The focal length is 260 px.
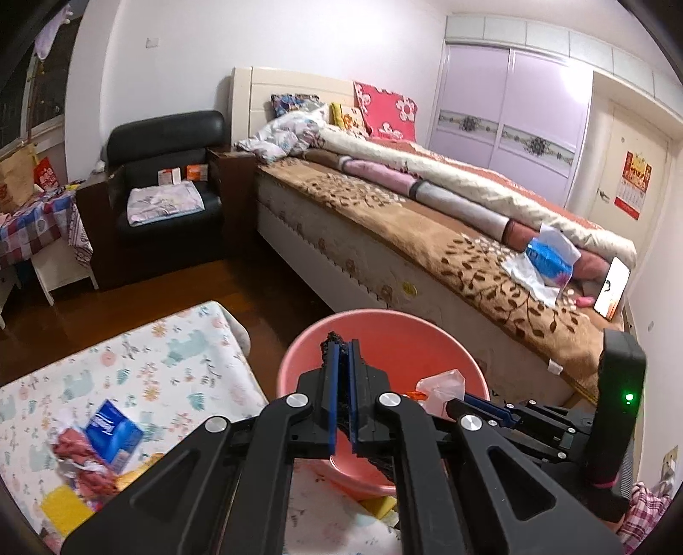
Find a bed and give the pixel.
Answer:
(427, 222)

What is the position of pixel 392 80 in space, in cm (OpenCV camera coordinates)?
(48.0, -191.8, 193.5)

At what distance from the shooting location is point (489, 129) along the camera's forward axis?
207.0 centimetres

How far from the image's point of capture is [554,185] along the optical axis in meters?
1.744

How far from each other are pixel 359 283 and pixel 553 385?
58.5cm

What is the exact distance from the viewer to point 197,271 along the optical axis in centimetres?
115.5

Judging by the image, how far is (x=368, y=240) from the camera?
2.290 ft

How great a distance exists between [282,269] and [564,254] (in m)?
1.165

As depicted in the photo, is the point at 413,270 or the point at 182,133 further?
the point at 182,133

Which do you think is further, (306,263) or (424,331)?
(306,263)

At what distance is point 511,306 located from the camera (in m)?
0.429

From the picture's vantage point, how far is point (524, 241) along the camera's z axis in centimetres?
57.3

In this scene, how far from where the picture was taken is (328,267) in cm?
88.4

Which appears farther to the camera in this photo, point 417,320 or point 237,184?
point 237,184

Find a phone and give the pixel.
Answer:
[613,286]

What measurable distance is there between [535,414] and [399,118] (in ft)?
8.393

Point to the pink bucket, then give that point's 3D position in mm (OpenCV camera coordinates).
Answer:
(384,318), at (54, 47, 325)

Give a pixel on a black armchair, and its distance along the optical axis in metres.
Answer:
(167, 179), 1.110 metres

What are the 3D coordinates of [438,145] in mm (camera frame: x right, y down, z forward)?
(1124, -1583, 2627)

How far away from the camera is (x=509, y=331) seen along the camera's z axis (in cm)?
41.9

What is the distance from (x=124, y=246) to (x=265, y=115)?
121.2cm

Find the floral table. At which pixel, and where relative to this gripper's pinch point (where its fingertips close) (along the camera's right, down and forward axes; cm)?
(128, 363), offset (-25.8, 6.4, 9.7)

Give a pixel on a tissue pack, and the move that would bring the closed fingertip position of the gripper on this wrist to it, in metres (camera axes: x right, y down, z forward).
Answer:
(549, 256), offset (0.476, -0.092, 0.334)
